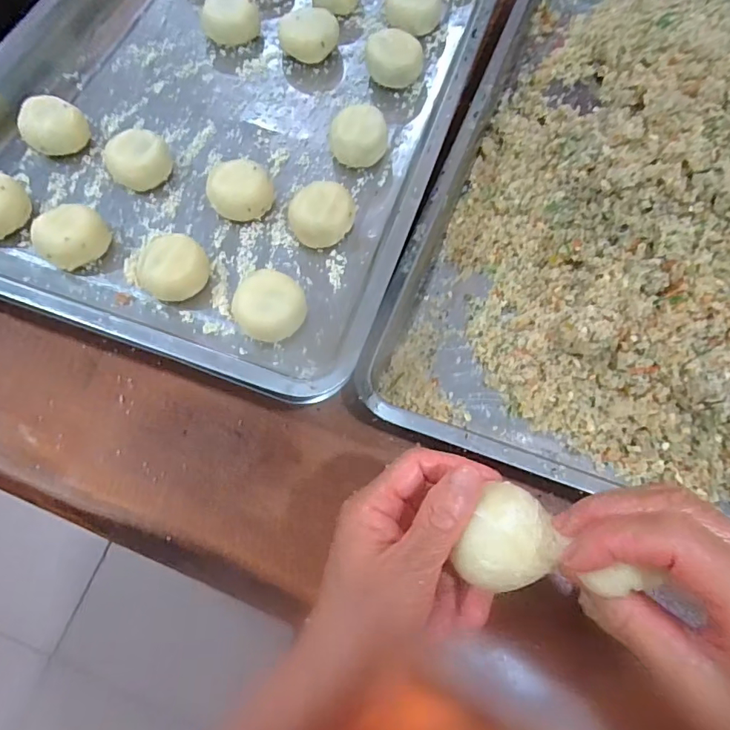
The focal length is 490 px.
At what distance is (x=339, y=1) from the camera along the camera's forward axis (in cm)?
51.3

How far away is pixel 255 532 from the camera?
354 millimetres

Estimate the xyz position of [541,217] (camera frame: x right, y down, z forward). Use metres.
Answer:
(0.153, -0.127, 0.422)

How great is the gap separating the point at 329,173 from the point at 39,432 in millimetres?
320

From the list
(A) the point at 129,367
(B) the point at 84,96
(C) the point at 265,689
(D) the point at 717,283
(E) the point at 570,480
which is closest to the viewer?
(C) the point at 265,689

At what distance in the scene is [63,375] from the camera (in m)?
0.400

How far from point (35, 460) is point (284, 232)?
0.866 feet

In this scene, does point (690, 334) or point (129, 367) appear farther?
point (129, 367)

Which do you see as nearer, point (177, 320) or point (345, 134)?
point (177, 320)

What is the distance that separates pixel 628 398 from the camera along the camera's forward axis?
36.3 centimetres

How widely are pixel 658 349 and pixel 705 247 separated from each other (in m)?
0.081

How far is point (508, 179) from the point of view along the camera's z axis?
0.444 metres

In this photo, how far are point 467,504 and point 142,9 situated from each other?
0.595 m

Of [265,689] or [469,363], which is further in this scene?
[469,363]

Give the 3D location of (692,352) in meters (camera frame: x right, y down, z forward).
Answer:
(0.236, -0.009, 0.351)

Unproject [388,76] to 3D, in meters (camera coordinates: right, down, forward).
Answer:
(0.022, -0.268, 0.454)

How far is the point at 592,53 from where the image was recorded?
0.507 m

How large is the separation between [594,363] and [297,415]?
231 mm

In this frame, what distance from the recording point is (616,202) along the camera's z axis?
1.235 feet

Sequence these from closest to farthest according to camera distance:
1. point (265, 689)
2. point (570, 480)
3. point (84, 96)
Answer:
point (265, 689), point (570, 480), point (84, 96)

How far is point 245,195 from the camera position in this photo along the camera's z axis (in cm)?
39.4

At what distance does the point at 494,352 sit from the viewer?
15.43 inches

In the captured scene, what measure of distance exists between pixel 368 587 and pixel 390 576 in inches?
0.42
